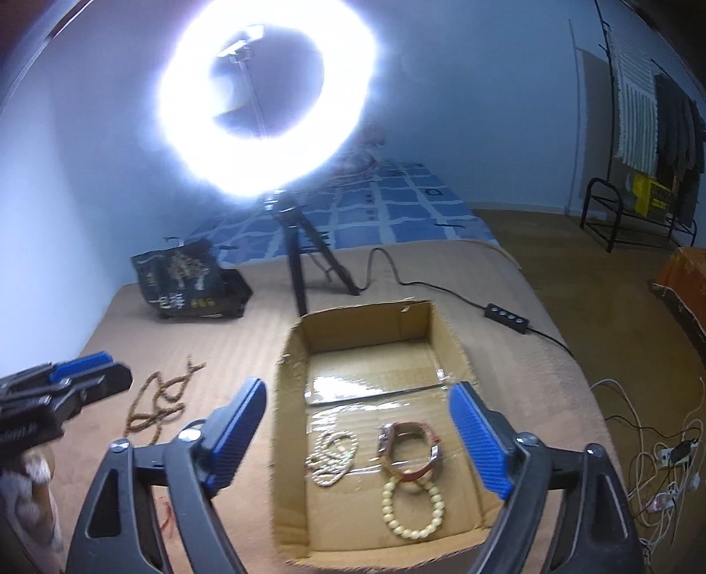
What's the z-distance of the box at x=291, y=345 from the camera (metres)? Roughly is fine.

around 0.29 metres

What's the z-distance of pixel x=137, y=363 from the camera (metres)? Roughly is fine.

around 0.36 metres

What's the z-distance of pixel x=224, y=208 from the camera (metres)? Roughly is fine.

around 1.07 metres

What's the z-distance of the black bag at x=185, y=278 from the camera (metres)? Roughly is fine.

around 0.39 metres

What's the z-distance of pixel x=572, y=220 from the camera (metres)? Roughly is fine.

around 1.37 metres

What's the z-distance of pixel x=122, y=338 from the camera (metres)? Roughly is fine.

around 0.42 metres

